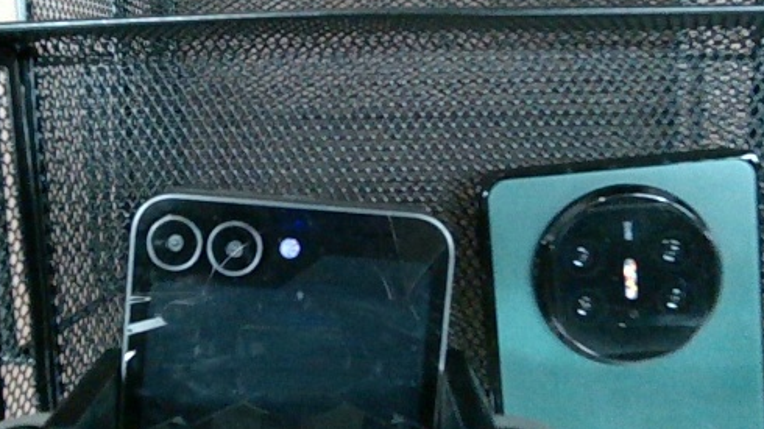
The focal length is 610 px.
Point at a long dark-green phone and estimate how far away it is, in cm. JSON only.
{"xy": [636, 339], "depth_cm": 15.8}
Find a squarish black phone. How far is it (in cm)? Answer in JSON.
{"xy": [278, 362], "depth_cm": 13.5}
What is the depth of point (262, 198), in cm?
13.8
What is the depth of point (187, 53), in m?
0.291
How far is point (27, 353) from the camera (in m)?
0.164
